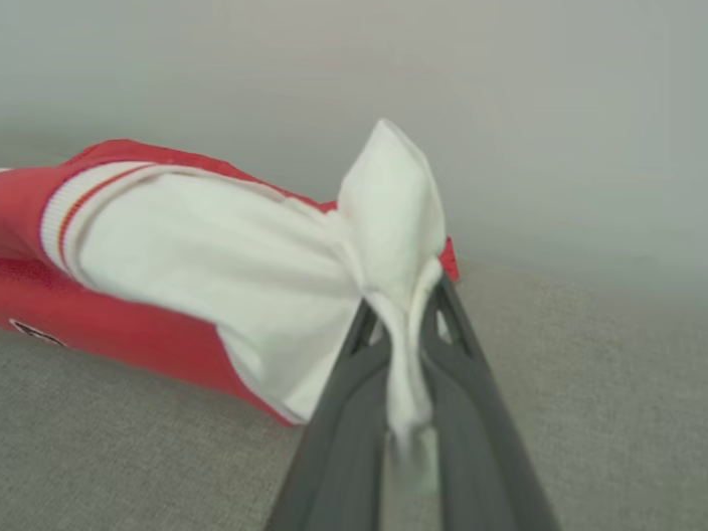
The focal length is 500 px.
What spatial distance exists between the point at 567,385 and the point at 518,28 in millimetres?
245

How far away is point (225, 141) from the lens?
0.507 metres

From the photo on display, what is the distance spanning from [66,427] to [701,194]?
45.0 centimetres

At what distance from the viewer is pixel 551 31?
0.325 m

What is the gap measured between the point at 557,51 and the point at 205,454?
1.102 ft

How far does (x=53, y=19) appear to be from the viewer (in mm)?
484

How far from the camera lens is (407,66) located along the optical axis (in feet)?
1.252

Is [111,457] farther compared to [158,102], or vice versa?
[158,102]

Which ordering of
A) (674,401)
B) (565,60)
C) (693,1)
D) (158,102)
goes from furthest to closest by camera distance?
(158,102) → (565,60) → (693,1) → (674,401)

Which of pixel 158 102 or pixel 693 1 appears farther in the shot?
pixel 158 102

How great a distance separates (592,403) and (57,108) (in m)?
0.608

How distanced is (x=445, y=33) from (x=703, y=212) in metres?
0.253

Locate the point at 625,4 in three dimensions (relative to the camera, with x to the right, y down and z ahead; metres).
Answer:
(0.176, -0.171, 0.297)

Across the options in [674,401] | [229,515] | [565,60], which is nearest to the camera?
[229,515]

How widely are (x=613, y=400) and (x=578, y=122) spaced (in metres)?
0.215

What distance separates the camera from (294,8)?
385 millimetres

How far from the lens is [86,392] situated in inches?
10.57

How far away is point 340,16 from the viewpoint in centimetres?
37.5

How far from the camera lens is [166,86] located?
1.597 feet

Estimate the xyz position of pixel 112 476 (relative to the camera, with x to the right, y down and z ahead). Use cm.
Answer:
(-11.0, 9.6, 23.6)

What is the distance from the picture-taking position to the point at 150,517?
0.222m

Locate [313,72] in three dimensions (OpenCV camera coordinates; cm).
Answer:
(-3.4, -16.4, 41.7)
